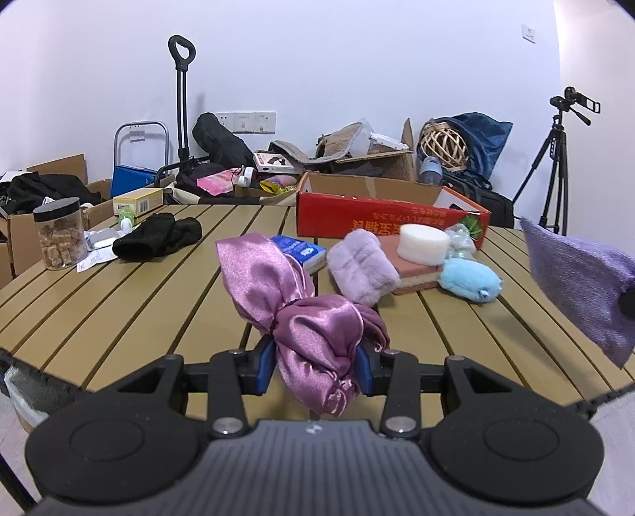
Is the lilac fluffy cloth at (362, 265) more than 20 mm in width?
yes
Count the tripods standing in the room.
One tripod
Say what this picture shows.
A black gripper holds a shiny pinkish-purple cloth over a slatted tan table with assorted household items on it, in a room with white walls.
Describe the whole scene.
A gripper with two jaws holds a bunched, satiny cloth above a tan slatted table, where there are a clear jar with a dark lid, a black cloth, a red cardboard box and some soft or spongy items. Behind the table are cardboard boxes, bags and a jumble of other things against a white wall. A black tripod stands on the right, and a fuzzy purple cloth shows at the right edge.
